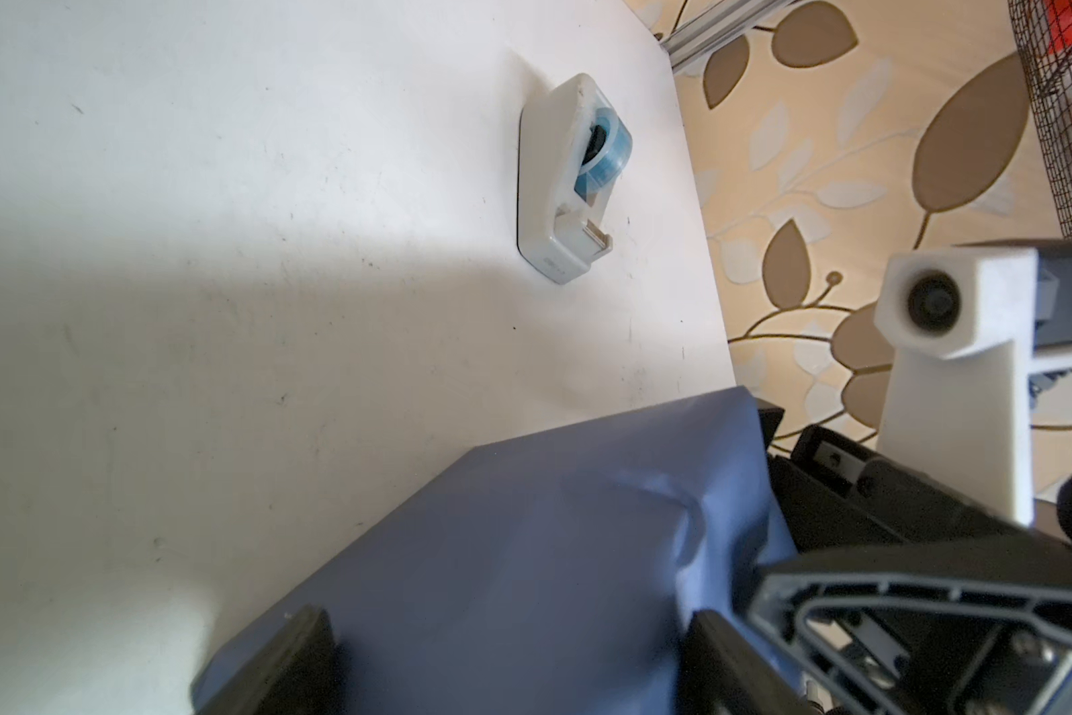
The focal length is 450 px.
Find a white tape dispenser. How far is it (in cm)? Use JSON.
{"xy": [576, 141], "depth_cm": 27.9}
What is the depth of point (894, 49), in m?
0.53
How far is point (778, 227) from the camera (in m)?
0.61
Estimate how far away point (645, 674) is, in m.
0.08
